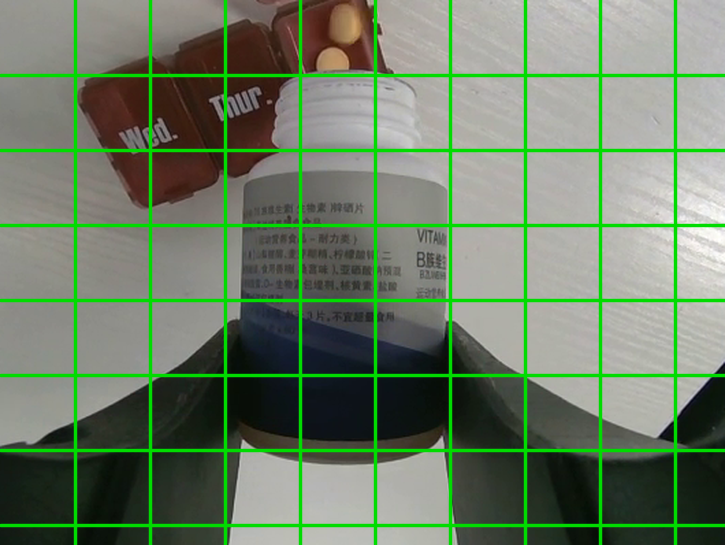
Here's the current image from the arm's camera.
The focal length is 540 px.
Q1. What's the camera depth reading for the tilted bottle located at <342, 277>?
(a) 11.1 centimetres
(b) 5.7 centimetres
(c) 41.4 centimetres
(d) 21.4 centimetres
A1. (a)

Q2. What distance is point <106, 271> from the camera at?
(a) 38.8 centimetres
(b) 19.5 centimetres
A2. (b)

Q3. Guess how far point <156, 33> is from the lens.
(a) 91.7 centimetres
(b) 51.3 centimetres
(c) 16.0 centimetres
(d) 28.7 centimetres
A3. (c)

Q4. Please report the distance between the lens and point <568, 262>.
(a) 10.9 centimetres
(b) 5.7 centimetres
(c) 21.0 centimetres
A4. (c)

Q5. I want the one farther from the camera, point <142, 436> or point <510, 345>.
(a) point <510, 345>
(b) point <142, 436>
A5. (a)

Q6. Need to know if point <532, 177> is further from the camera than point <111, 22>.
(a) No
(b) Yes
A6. (b)

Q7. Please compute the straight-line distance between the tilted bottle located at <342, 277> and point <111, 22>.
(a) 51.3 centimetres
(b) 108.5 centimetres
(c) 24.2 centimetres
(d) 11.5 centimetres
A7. (d)

